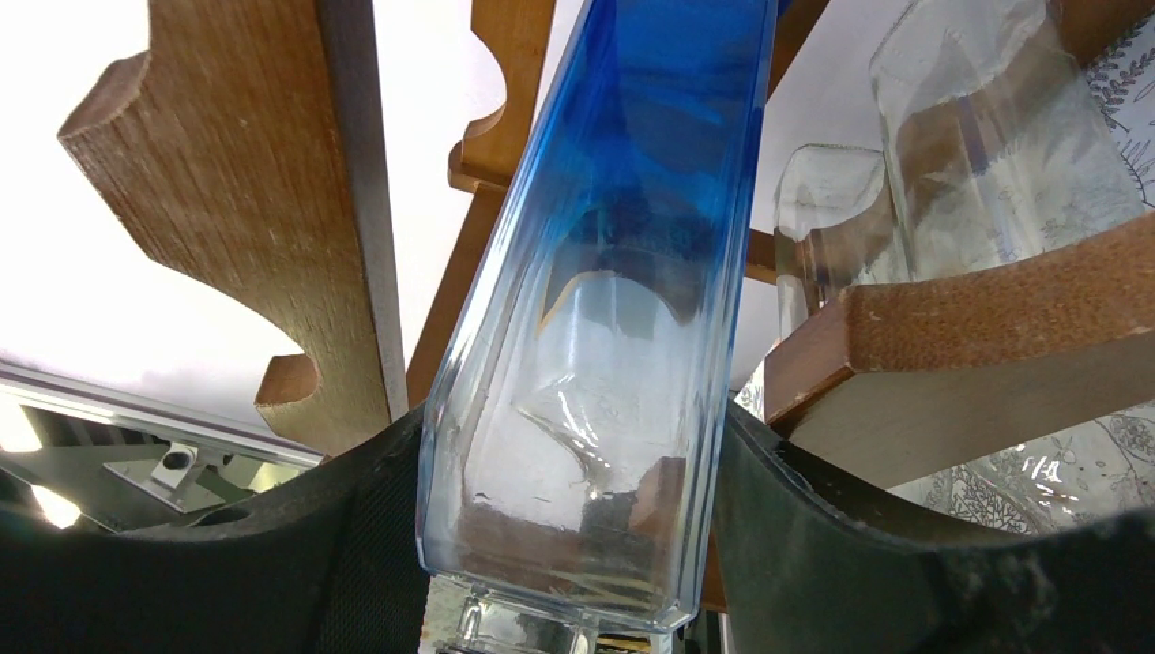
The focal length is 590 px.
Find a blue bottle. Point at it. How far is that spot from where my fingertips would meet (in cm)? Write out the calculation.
Where the fingertips would meet: at (579, 406), depth ≈ 14.9 cm
Blue bottle: at (575, 408), depth ≈ 11.6 cm
Ahead = object depth - fingertip depth = 11.6 - 14.9 = -3.3 cm
Right of the fingertips ≈ -0.1 cm
Down from the fingertips ≈ -0.4 cm
Distance = sqrt(ahead^2 + right^2 + down^2) = sqrt((-3.3)^2 + (-0.1)^2 + (-0.4)^2) = 3.3 cm
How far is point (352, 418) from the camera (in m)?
0.153
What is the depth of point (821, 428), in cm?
10.4
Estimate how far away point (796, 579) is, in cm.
8.2
